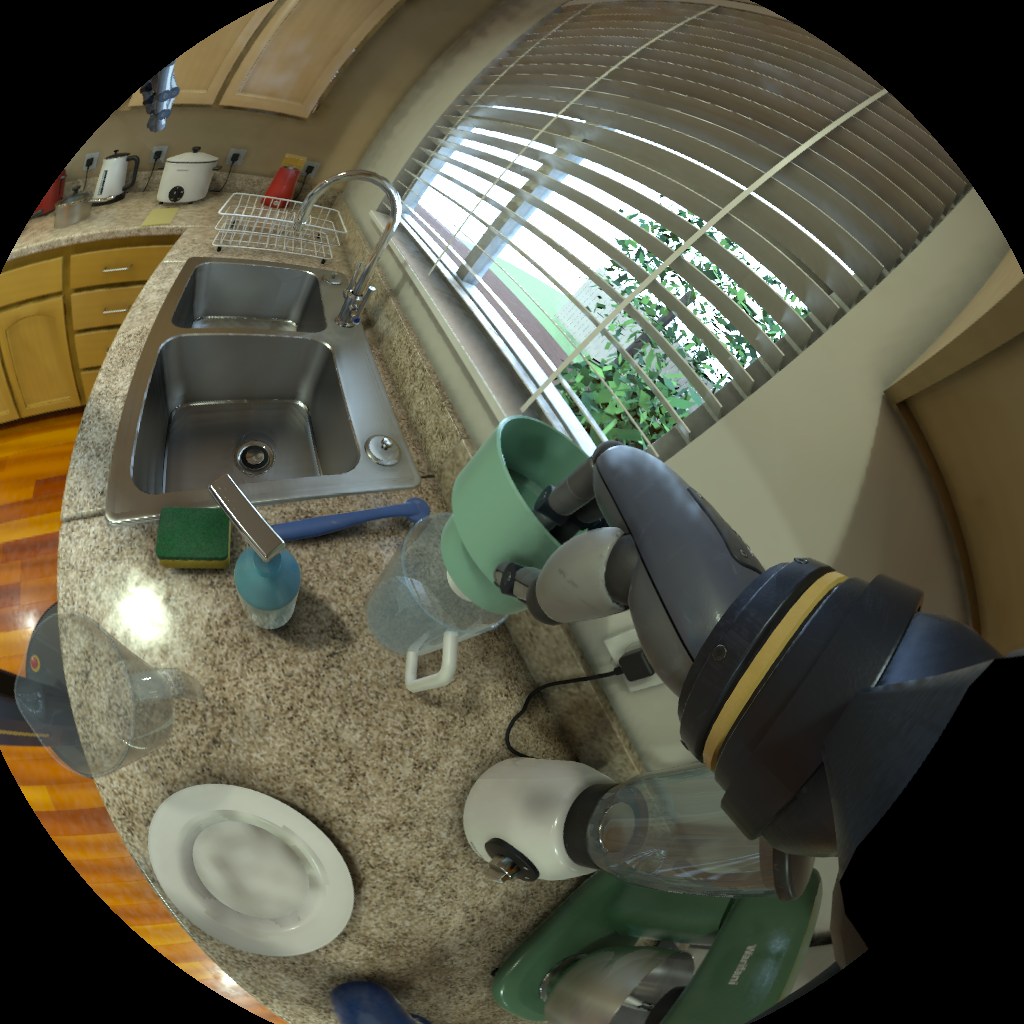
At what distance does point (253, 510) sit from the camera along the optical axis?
8.52 inches

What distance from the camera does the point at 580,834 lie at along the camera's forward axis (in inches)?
8.18

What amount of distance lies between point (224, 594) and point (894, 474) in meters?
0.706

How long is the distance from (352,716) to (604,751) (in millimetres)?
355

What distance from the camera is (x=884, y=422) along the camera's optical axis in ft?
0.559

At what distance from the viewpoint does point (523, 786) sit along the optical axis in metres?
0.281

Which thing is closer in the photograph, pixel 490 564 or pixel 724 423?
pixel 490 564

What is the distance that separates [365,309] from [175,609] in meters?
0.829

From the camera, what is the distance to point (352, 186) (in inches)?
36.74

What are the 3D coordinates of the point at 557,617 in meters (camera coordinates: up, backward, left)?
(-0.039, -0.122, -0.017)

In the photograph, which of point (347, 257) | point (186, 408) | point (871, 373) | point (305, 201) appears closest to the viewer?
point (871, 373)

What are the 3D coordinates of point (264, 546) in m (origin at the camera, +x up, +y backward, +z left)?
(-0.026, -0.210, 0.188)

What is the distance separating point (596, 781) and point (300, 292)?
1.256 m

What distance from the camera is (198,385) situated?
46.1 cm

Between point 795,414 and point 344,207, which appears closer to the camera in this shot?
point 795,414

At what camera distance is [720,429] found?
295 millimetres

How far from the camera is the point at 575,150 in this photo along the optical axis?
34.5 cm

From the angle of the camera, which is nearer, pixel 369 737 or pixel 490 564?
pixel 490 564

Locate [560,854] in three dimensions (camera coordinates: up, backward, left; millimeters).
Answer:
(-329, -205, -47)

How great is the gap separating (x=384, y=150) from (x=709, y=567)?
1.701 meters

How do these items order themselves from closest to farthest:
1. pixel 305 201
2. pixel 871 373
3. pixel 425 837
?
pixel 871 373 < pixel 425 837 < pixel 305 201

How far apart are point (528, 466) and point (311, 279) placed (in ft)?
3.119

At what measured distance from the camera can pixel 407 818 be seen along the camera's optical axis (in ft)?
0.872
